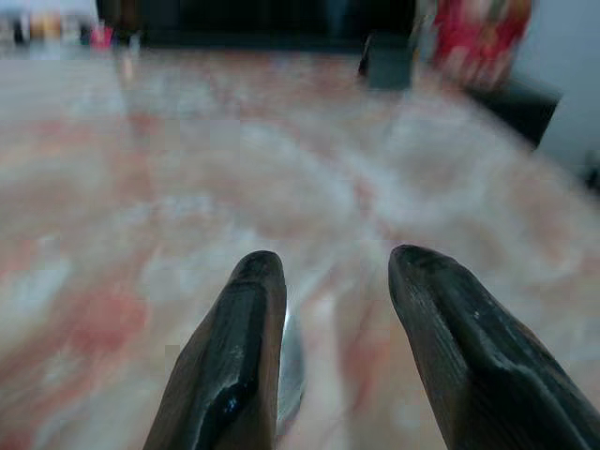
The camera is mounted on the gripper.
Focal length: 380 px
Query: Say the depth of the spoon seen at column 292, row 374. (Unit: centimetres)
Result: Looks like 16.2 cm.
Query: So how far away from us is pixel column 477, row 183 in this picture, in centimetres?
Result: The depth is 31.1 cm.
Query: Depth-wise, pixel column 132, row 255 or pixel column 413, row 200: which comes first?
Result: The nearer one is pixel column 132, row 255.
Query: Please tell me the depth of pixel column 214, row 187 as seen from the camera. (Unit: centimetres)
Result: I'd estimate 28.7 cm.
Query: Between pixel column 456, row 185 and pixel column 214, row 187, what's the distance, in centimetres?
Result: Estimated: 19.3 cm.
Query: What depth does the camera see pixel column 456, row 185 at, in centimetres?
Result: Roughly 30.8 cm from the viewpoint.
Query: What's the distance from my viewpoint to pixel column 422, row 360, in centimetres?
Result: 8.1 cm or so.
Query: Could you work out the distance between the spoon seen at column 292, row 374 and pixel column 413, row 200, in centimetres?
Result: Just about 17.3 cm.
